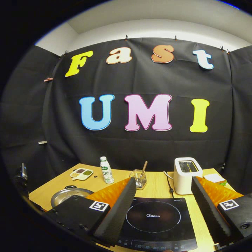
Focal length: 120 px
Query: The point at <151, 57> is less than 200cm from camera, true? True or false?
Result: true
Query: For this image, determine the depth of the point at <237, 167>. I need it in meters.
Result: Maybe 0.569m.
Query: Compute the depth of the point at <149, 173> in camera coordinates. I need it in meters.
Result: The depth is 0.749m.
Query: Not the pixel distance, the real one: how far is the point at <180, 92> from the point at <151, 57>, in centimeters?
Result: Around 44.7cm.
